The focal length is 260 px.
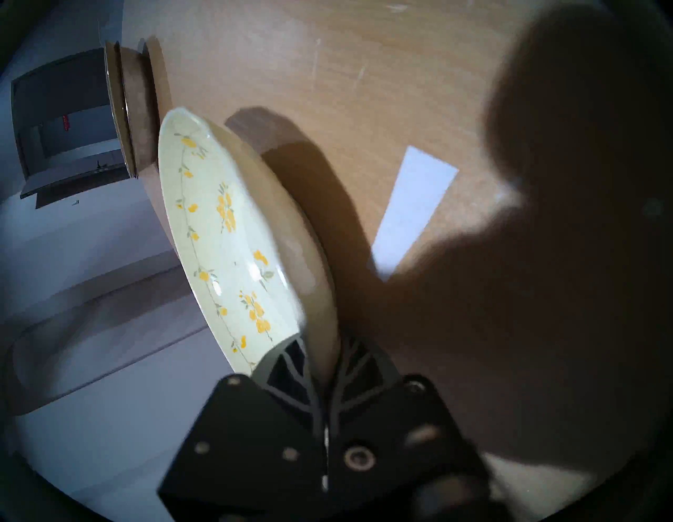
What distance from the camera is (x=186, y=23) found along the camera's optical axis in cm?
14.5

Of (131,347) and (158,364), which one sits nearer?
(158,364)

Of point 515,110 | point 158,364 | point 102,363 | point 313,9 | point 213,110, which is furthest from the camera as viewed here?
point 102,363

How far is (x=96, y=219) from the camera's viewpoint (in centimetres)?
193.5

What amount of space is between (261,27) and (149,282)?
2185 millimetres

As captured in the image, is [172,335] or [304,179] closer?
[304,179]

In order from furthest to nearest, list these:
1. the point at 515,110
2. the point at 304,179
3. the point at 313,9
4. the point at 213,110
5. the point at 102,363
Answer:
1. the point at 102,363
2. the point at 213,110
3. the point at 304,179
4. the point at 313,9
5. the point at 515,110

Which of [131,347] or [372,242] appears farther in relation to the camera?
[131,347]

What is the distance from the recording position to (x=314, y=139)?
9.4cm

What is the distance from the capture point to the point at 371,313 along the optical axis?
105mm

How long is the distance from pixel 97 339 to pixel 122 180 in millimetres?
2255

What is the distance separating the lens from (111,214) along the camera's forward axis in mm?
2016

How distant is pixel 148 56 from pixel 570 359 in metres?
0.45

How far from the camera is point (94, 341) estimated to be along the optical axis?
4.506 feet

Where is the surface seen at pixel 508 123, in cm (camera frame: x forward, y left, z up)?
(4.8, -3.7, 2.9)

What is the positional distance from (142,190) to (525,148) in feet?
11.44

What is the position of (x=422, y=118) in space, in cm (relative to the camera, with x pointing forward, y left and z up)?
(6.2, -2.3, 3.6)

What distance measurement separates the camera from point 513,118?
0.152 ft

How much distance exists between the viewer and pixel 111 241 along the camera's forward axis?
1.78m

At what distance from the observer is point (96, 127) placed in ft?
12.53

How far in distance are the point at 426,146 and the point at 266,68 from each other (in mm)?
82

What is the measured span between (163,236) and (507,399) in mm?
2319

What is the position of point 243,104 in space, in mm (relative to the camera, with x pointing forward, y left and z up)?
(122, 45, 79)
